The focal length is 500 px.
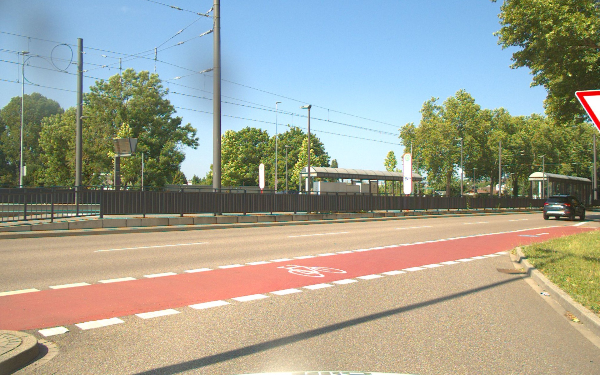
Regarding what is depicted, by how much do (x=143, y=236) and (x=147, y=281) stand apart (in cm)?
749

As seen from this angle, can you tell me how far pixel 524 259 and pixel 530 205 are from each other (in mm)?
35803

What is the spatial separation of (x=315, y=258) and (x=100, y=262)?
4.50 metres

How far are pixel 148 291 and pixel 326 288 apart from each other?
268cm

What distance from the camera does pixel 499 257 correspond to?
1221cm

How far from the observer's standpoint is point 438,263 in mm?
10828

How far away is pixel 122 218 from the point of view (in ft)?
55.0

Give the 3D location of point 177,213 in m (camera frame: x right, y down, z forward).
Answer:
(-4.33, 0.93, 17.12)

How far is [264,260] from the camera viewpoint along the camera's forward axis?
35.0 ft

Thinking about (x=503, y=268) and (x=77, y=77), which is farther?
(x=77, y=77)

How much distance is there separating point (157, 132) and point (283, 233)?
52658 millimetres

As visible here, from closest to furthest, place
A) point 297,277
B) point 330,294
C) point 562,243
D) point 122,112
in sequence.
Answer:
point 330,294
point 297,277
point 562,243
point 122,112

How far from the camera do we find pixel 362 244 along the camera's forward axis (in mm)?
14255

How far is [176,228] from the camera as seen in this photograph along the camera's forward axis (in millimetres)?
16676

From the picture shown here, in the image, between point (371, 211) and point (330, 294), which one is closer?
point (330, 294)

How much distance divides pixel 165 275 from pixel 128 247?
414cm

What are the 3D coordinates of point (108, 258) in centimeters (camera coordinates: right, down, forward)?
(-405, 145, 1041)

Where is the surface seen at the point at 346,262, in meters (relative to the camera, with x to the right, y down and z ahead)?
(0.87, 1.57, 10.66)

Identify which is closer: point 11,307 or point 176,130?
point 11,307

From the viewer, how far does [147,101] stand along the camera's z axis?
60.8 metres

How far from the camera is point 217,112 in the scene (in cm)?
1898

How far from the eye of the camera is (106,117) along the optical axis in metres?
61.6

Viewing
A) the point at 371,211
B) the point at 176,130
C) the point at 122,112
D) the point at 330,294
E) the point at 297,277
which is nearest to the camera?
the point at 330,294
